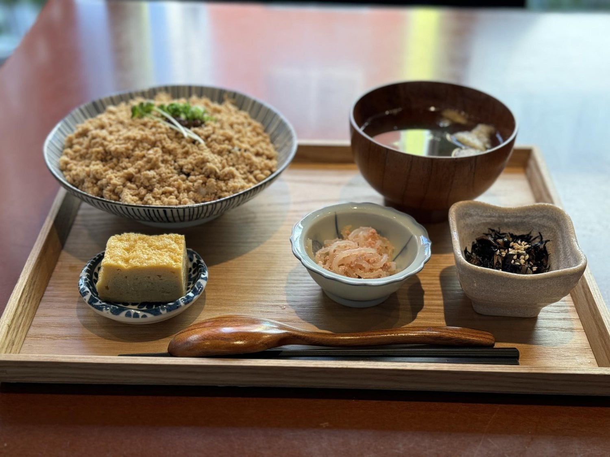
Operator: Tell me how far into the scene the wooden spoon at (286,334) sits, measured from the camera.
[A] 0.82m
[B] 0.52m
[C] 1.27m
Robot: B
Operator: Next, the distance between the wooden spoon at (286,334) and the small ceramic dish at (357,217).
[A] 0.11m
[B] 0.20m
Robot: A
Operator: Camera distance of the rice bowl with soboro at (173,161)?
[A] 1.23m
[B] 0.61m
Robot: B
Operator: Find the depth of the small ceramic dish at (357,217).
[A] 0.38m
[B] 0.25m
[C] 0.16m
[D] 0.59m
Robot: D
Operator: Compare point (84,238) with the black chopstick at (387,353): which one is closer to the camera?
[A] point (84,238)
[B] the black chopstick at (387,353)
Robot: B
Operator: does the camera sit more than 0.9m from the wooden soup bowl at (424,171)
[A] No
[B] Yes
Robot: A
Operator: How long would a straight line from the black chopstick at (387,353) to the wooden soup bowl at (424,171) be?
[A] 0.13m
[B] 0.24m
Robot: A
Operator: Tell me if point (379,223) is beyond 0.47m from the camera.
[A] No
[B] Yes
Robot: B
